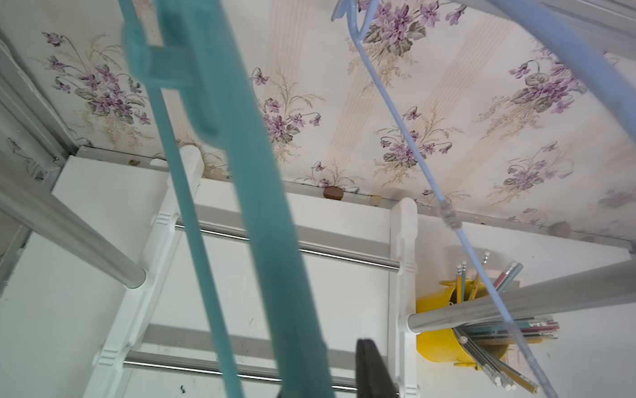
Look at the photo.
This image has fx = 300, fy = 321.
Q1. Estimate how far from the lens the spot at column 423, row 236 is.
A1. Around 21.8 inches

Q2. Now determine: the spot at column 208, row 372 or the spot at column 397, row 246, which is farther from the camera?
A2. The spot at column 397, row 246

Q3. What's the range from the camera to the spot at column 577, row 199?
A3. Around 21.8 inches

Q4. How far is the spot at column 521, row 130 from where the picture was taken?
A4. Around 16.3 inches

Q5. Could you estimate how far the spot at column 29, row 22 is from the camera?
A5. Around 13.5 inches

Q6. What depth would a depth sensor at the camera report for the spot at column 87, row 109?
A6. Around 17.7 inches

Q7. Give me the direct distance from the spot at column 208, row 372 to the spot at column 423, row 236.
A7. Around 15.4 inches

